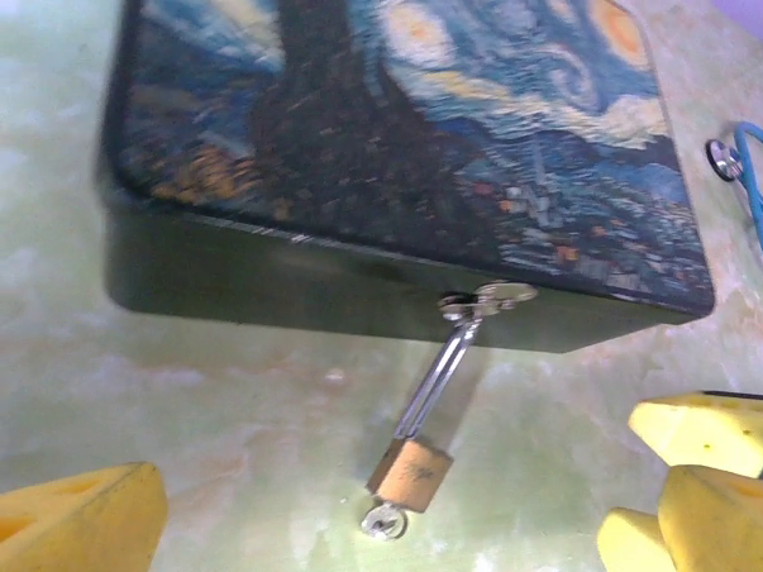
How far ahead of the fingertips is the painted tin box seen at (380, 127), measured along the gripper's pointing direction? 91 millimetres
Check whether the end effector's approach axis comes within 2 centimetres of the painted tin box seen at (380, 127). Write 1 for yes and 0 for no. 0
